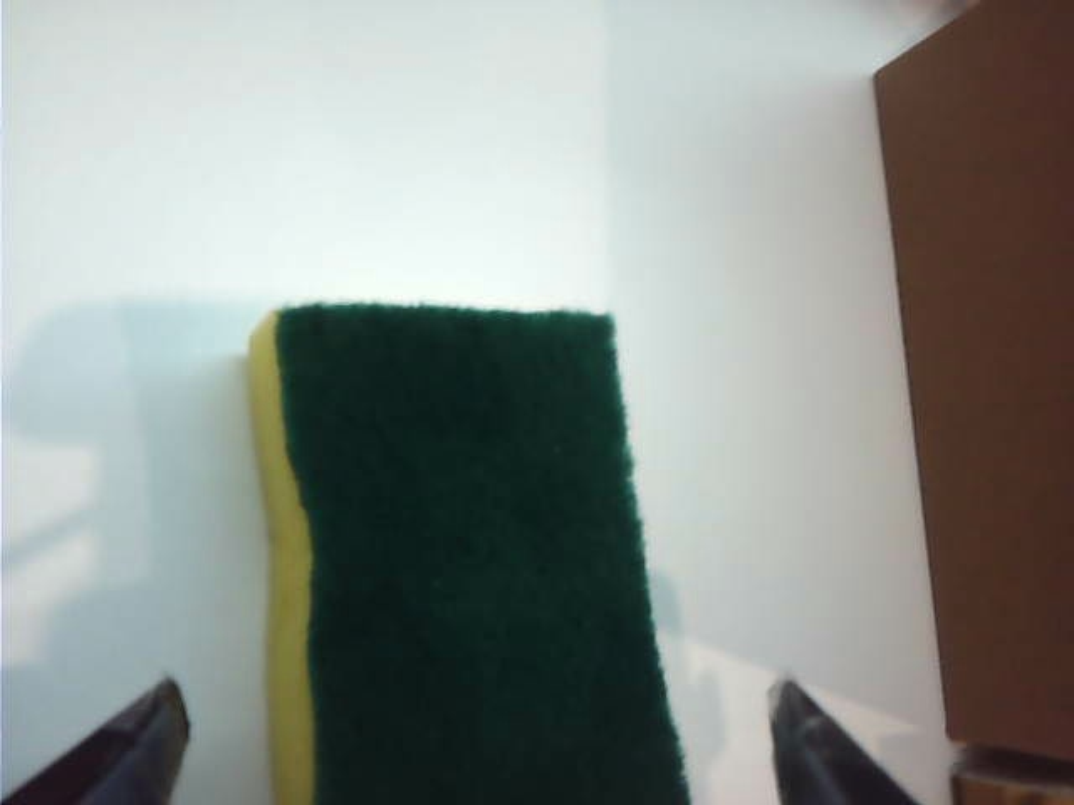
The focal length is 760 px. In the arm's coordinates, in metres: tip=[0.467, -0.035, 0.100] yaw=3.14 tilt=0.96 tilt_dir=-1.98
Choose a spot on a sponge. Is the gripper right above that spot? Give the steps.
Sponge: pixel (464, 646)
Where the gripper would land: (394, 701)
Error right in the picture ≈ 0.011 m
Error up in the picture ≈ 0.009 m
Picture right, in the arm's axes = (cos(yaw), sin(yaw)) = (cos(3.14), sin(3.14)) = (-1.000, 0.002)
Picture up, in the arm's axes = (-sin(yaw), cos(yaw)) = (-0.002, -1.000)
Move = error right × picture right + error up × picture up = 0.011 × (-1.000, 0.002) + 0.009 × (-0.002, -1.000) = (-0.011, -0.009) m
Goal = tip + move = (0.467, -0.035) + (-0.011, -0.009) = (0.456, -0.044) m
Distance to move = √((-0.011)² + (-0.009)²) = 0.014 m
Lined up (within 0.02 m)? 0.014 < 0.02, so yes
